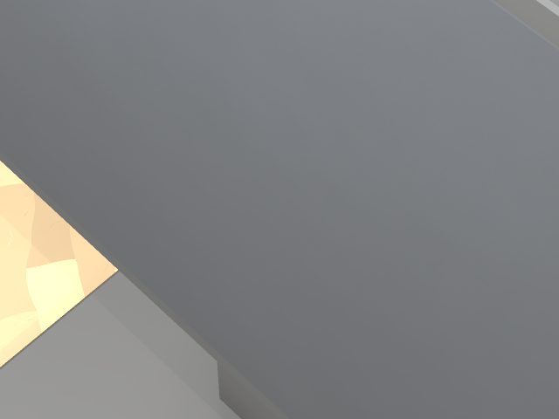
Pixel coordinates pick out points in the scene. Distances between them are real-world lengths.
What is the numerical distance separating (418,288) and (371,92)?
72mm

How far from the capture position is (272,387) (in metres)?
0.544

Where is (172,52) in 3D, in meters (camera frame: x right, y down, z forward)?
(-0.031, -0.046, 0.417)

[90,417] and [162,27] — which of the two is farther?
[90,417]

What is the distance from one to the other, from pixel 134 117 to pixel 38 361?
0.215 meters

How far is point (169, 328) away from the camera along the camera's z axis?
0.663 metres

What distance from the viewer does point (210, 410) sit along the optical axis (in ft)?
2.104

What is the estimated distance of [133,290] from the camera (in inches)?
26.49

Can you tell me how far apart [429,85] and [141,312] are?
364 millimetres

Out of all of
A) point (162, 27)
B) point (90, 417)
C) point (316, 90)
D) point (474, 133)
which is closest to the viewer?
point (474, 133)

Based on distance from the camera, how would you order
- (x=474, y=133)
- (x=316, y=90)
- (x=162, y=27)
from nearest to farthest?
(x=474, y=133)
(x=316, y=90)
(x=162, y=27)

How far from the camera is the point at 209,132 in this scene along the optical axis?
1.425ft

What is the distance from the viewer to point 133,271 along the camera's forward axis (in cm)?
58.4

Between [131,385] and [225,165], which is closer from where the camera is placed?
[225,165]

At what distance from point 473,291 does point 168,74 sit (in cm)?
11.9

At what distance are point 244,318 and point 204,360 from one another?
14.1 centimetres

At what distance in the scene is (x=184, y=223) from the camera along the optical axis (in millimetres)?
501

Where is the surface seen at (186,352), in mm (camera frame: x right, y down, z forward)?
(-43, 65, 656)

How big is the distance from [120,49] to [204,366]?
0.791 ft

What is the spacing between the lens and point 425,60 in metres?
0.318

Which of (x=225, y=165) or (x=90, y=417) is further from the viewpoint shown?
(x=90, y=417)

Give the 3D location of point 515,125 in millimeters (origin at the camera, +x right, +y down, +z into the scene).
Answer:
(51, -18, 308)

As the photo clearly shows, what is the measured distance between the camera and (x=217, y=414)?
64.0 centimetres
